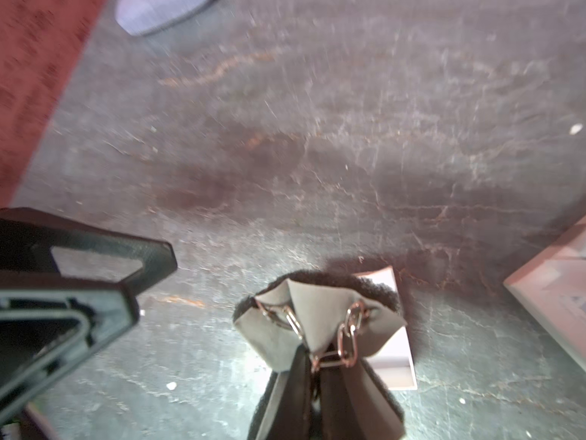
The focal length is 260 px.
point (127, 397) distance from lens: 10.9 in
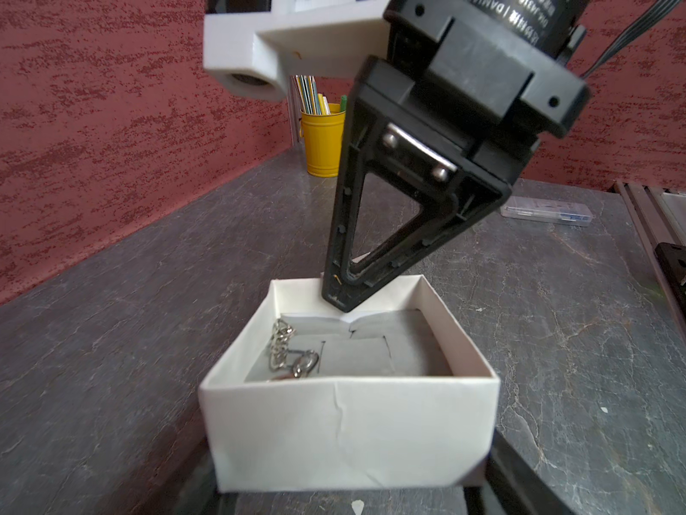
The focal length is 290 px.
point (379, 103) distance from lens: 3.8 in
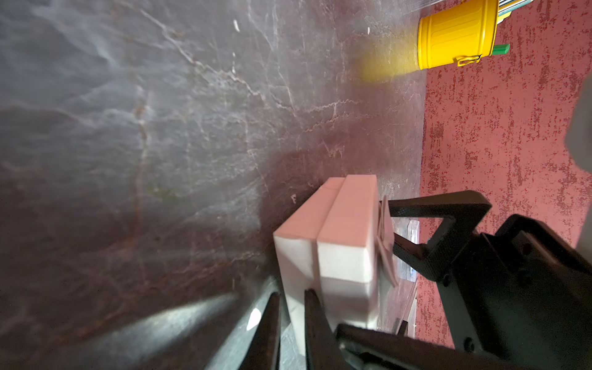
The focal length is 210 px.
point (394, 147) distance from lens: 12.3 in
